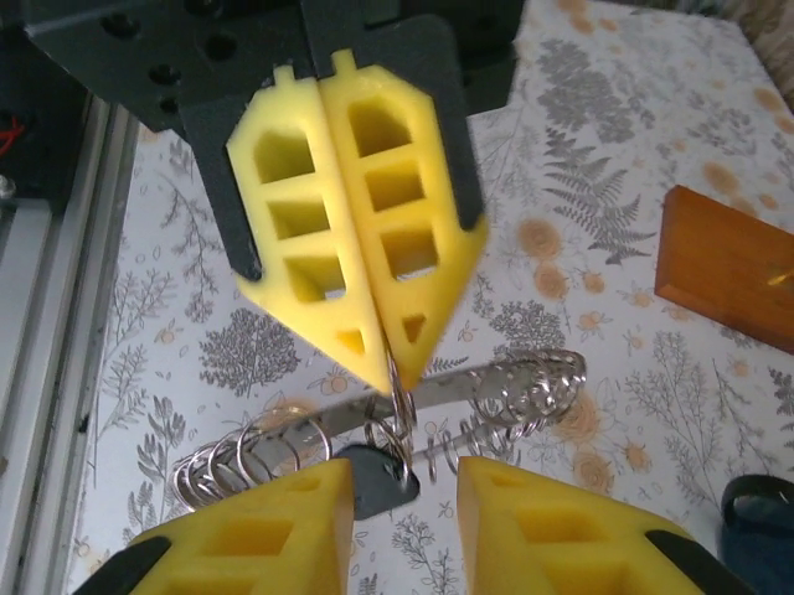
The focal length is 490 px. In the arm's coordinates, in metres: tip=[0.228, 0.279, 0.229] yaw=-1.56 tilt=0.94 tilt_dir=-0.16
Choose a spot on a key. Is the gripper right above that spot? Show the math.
Key: at (385, 482)
Spot straight below the gripper: (378, 496)
Offset right in the picture ≈ 0.002 m
Offset up in the picture ≈ 0.003 m
Picture right, in the arm's axes = (cos(yaw), sin(yaw)) = (cos(-1.56), sin(-1.56)) = (0.011, -1.000)
Picture up, in the arm's axes = (-sin(yaw), cos(yaw)) = (1.000, 0.011)
Move = offset right × picture right + offset up × picture up = 0.002 × (0.011, -1.000) + 0.003 × (1.000, 0.011) = (0.003, -0.002) m
New position = tip + move = (0.228, 0.279) + (0.003, -0.002) = (0.231, 0.277) m
Length of the move = √(0.003² + (-0.002)²) = 0.004 m
Lined up (within 0.02 m)? 0.004 < 0.02, so yes
